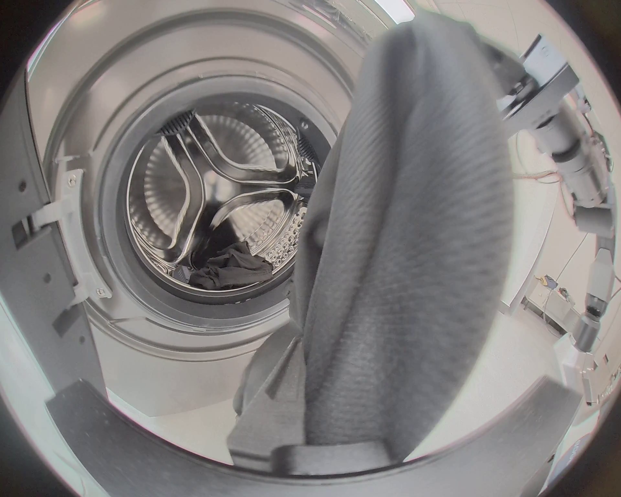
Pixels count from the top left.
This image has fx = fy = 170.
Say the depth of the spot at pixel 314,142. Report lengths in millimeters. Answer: Approx. 207 mm.
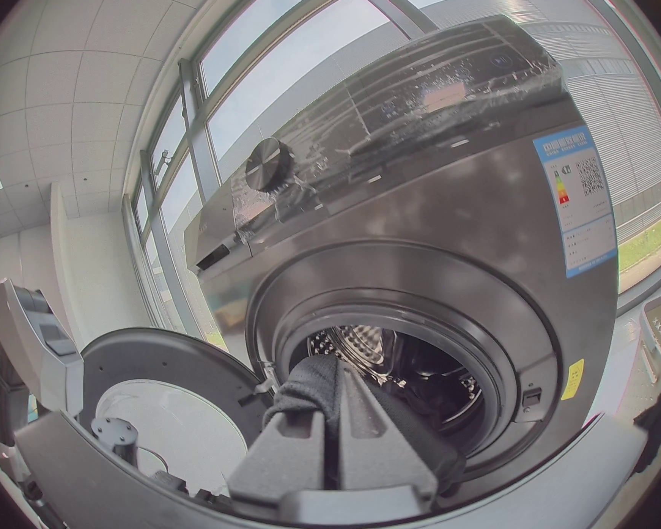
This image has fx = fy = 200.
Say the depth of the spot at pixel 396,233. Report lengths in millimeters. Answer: Approx. 161 mm.
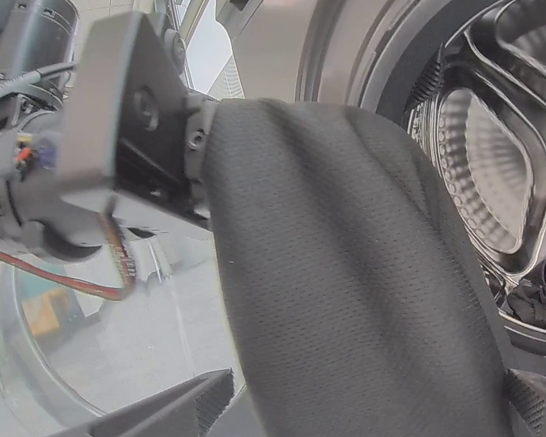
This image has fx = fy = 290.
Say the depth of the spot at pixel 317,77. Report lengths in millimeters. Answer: Approx. 241 mm.
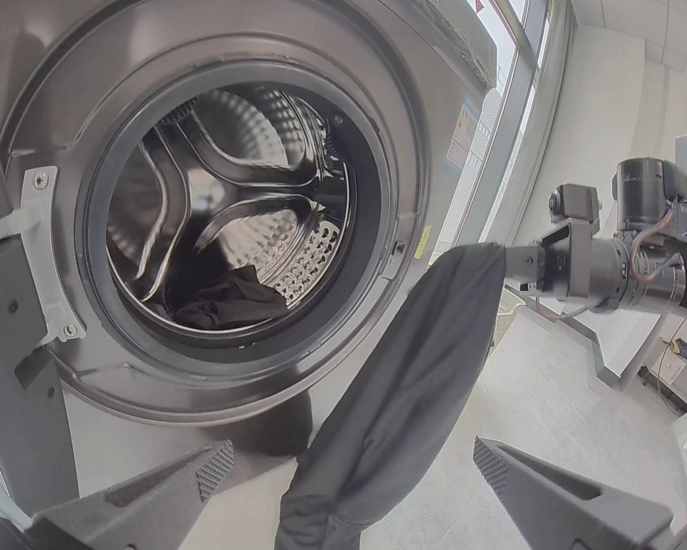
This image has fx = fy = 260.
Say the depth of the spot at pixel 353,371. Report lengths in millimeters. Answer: Approx. 437 mm.
